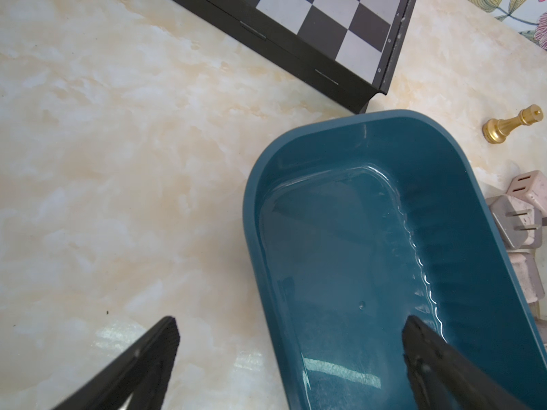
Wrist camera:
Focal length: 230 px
distance the teal box at <357, 248> to point <151, 42> (centimeters): 23.0
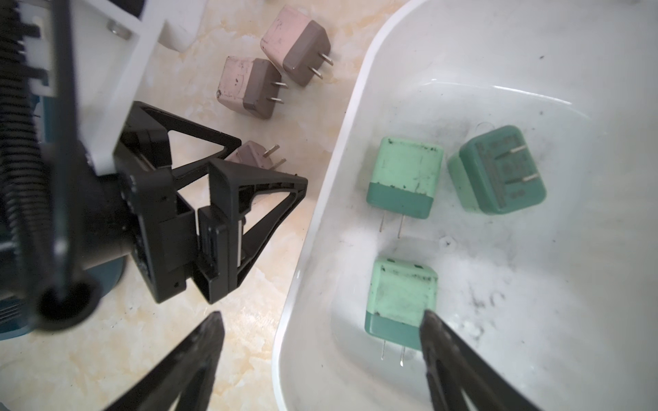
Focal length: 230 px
distance the white plastic tub at <323, 201> to point <483, 334> (centimeters): 14.2
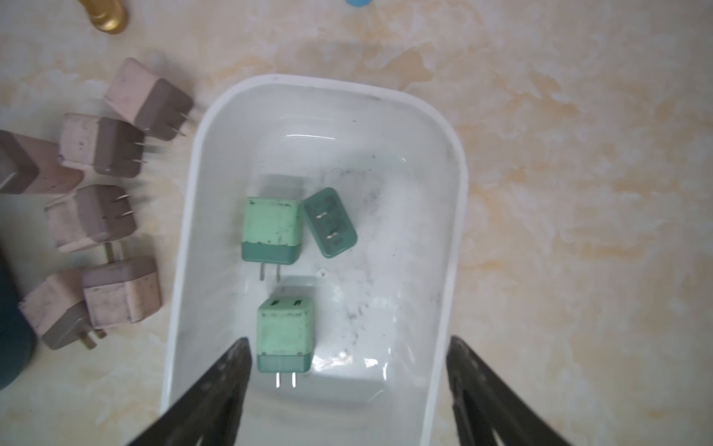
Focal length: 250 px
distance the white storage box at <185, 232> to point <184, 354> (centimeters): 8.2
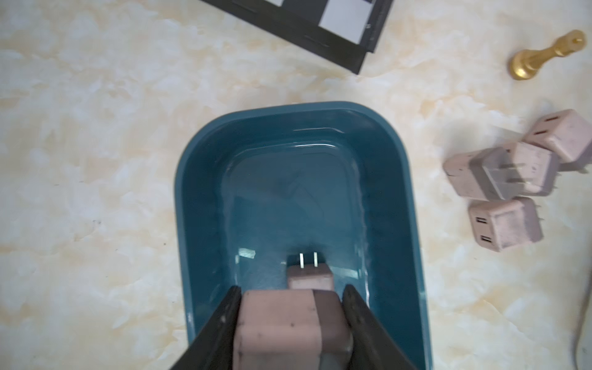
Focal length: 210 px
distance point <93, 181> to the teal box at <400, 179> (centimeters): 27.1
